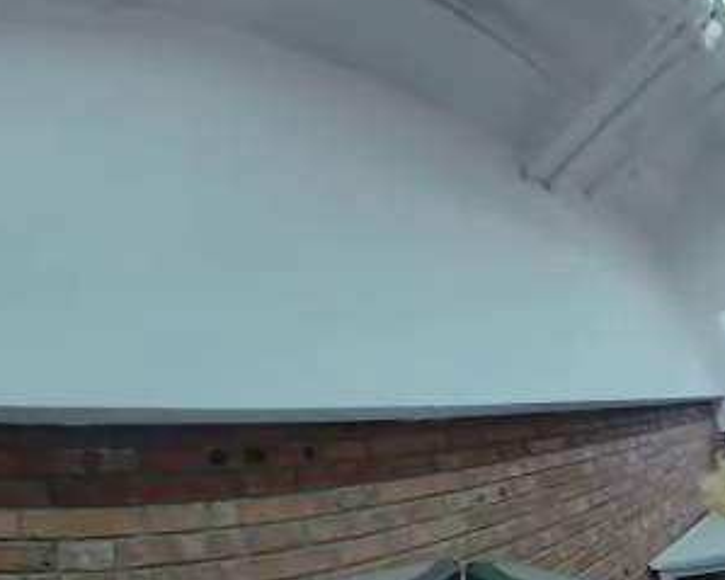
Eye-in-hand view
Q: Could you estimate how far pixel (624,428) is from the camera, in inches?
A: 49.9 in
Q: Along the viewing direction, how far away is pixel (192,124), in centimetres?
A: 106.9 cm
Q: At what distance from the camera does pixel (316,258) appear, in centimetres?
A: 94.3 cm
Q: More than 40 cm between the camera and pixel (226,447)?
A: yes
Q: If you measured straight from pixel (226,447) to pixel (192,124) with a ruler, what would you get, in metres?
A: 0.893 m
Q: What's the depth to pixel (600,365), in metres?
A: 1.222 m
